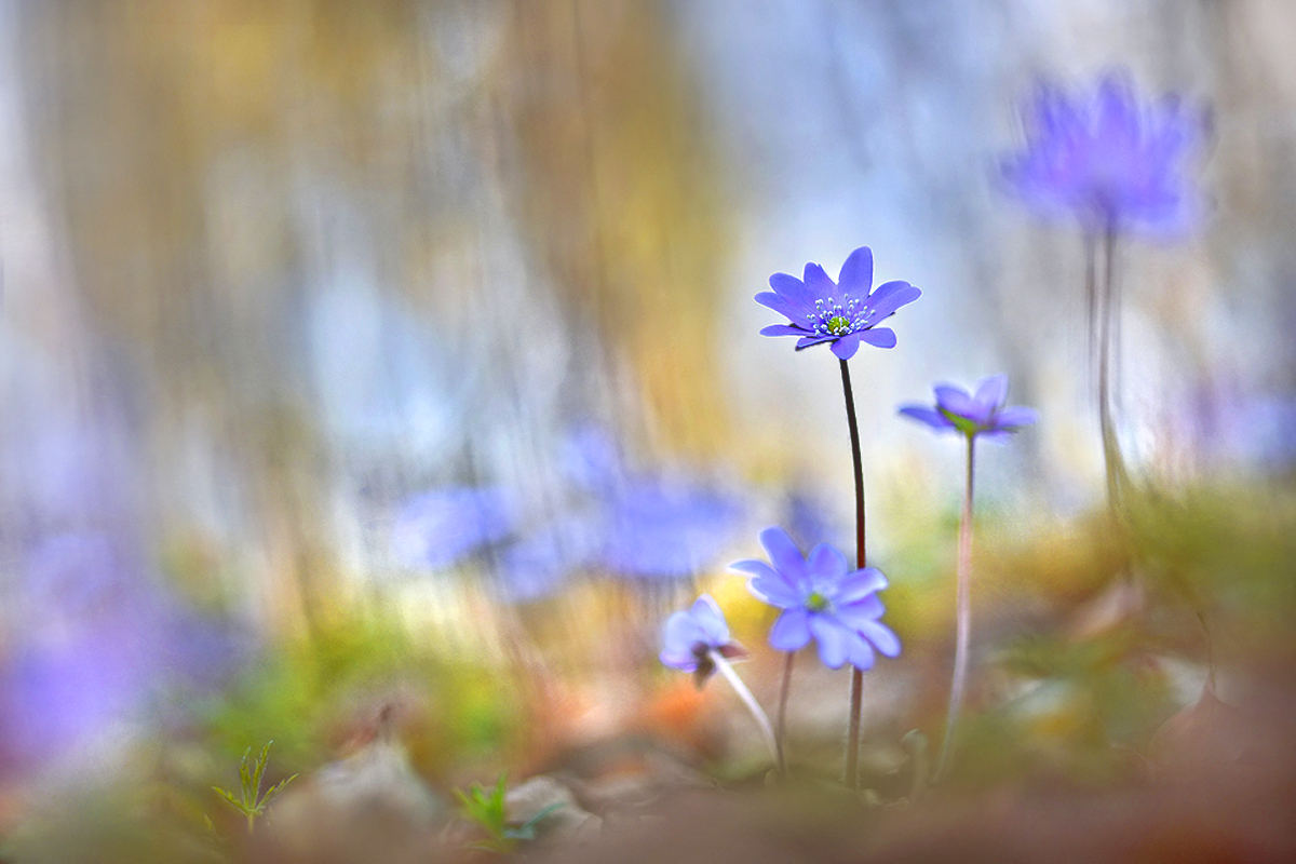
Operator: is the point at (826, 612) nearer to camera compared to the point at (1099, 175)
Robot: Yes
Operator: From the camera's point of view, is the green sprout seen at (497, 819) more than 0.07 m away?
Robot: Yes
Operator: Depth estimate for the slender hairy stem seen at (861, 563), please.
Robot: It's about 0.166 m away.
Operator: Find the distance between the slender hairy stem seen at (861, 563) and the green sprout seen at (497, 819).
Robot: approx 0.077 m
